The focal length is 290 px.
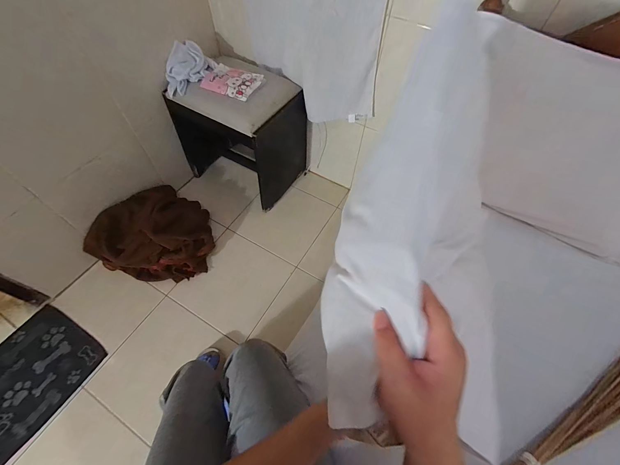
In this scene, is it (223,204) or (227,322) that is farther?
(223,204)

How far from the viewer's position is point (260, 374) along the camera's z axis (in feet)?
1.773

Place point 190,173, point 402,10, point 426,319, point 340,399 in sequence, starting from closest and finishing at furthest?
point 426,319, point 340,399, point 402,10, point 190,173

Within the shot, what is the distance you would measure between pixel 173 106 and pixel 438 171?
107.2 centimetres

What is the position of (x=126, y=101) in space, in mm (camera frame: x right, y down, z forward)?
(-729, -519, 1132)

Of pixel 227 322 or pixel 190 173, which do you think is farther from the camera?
pixel 190 173

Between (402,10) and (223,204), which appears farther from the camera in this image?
(223,204)

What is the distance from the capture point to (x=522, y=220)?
748mm

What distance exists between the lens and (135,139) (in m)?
1.218

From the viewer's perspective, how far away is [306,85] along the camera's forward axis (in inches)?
44.75

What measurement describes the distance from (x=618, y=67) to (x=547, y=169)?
21.9 centimetres

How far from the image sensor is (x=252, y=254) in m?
1.283

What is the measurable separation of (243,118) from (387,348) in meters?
1.066

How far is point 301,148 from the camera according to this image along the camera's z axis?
1.414m

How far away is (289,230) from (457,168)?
0.735 metres

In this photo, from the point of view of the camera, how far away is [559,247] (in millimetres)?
720

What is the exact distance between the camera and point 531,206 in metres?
0.730

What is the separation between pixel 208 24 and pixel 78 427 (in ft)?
5.258

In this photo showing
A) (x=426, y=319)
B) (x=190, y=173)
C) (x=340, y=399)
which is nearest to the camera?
(x=426, y=319)

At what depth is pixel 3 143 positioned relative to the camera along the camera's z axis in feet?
2.621

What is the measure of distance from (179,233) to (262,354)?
0.799 meters

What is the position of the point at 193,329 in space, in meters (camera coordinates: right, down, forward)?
(-0.465, 0.385, 1.132)

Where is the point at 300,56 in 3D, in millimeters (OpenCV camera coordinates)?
(-38, -649, 1054)
